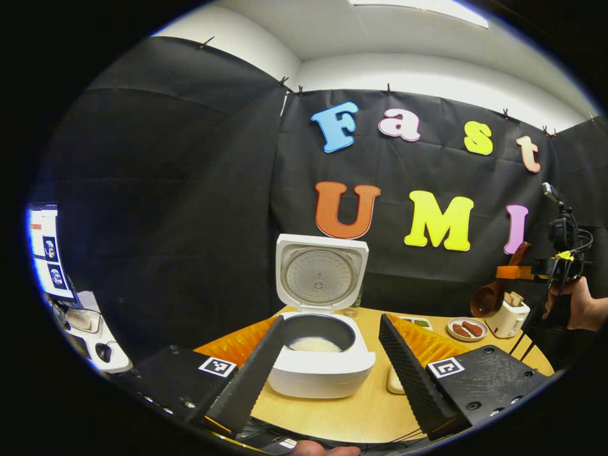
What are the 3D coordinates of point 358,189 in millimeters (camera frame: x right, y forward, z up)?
(249, 891, 203)

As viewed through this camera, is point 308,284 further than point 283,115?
No

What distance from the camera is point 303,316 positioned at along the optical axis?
19.32 inches

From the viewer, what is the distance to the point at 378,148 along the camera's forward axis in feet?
2.824

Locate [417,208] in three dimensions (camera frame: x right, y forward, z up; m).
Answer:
(0.498, 0.791, 0.103)

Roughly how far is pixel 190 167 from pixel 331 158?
2.157 ft

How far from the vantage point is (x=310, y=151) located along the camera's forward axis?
0.980 m

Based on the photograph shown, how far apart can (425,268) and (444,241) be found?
0.543 ft

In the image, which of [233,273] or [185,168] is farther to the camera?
[233,273]

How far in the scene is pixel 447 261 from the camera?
730 mm

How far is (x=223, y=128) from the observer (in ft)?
2.441

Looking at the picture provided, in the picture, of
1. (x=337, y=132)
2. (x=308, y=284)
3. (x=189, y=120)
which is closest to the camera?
(x=308, y=284)

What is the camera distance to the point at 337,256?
1.522 ft

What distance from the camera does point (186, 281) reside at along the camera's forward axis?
701 millimetres

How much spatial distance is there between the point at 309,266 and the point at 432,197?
68.1cm

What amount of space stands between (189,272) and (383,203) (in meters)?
0.905

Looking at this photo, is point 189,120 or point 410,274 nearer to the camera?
point 189,120

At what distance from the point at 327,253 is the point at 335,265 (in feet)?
0.151

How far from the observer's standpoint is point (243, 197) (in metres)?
0.890

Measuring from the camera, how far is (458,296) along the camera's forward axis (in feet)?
2.290

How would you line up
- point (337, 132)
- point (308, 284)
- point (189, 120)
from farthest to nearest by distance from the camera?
point (337, 132)
point (189, 120)
point (308, 284)

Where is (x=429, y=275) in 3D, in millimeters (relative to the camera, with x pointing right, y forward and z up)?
(557, 757, -247)

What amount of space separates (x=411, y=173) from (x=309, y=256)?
0.685 meters
